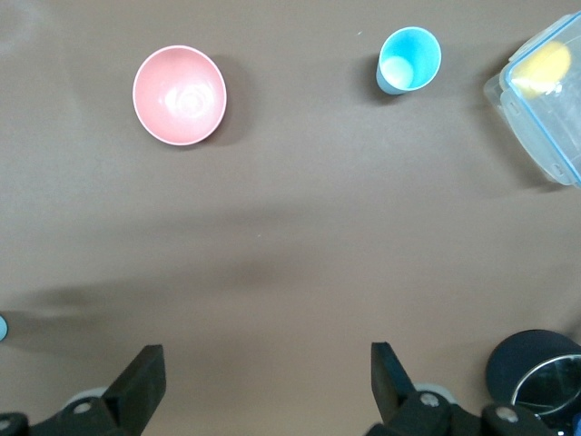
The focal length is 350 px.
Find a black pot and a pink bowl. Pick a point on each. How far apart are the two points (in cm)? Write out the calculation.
Black pot: at (539, 373), depth ≈ 51.7 cm
Pink bowl: at (179, 94), depth ≈ 52.9 cm
Gap in the image plane ≈ 68.2 cm
Depth gap = 52.9 - 51.7 = 1.2 cm
Straight-line distance = sqrt(gap in the image plane^2 + depth gap^2) = sqrt(68.2^2 + 1.2^2) = 68.2 cm
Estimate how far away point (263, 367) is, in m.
0.60
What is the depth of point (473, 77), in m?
0.51
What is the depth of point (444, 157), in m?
0.53
